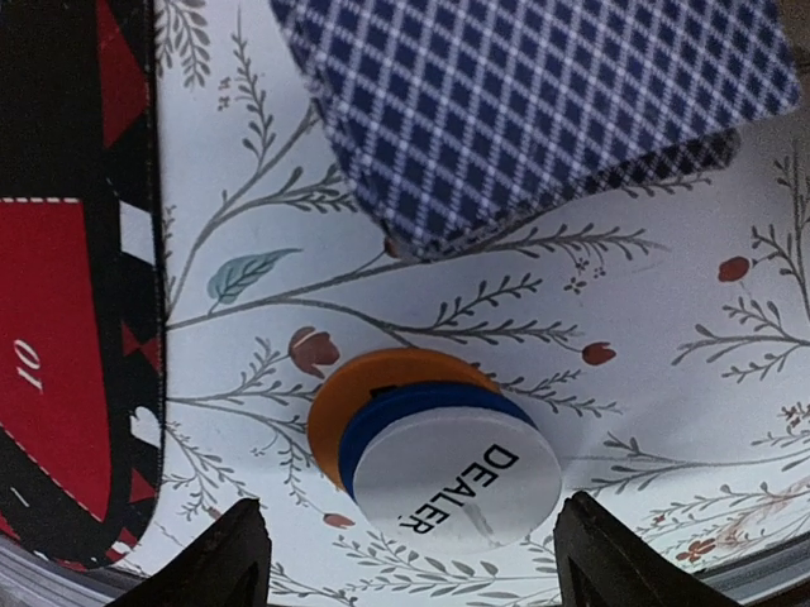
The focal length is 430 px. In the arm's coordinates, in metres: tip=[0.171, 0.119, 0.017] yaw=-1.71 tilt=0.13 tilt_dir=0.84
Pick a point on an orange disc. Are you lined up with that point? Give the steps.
Orange disc: pixel (375, 372)
Spot straight below the gripper: (413, 520)
Gap right in the image ≈ -0.008 m
Gap up in the image ≈ 0.036 m
Image right, in the arm's axes = (cos(yaw), sin(yaw)) = (cos(-1.71), sin(-1.71)) = (-0.139, -0.990)
Image up, in the arm's axes = (-sin(yaw), cos(yaw)) = (0.990, -0.139)
Move = gap right × image right + gap up × image up = -0.008 × (-0.139, -0.990) + 0.036 × (0.990, -0.139) = (0.037, 0.003) m
Target = tip + move = (0.171, 0.119) + (0.037, 0.003) = (0.208, 0.122) m
Distance to move = √(0.037² + 0.003²) = 0.037 m
Lined up (within 0.02 m)? 0.037 ≥ 0.02, so no
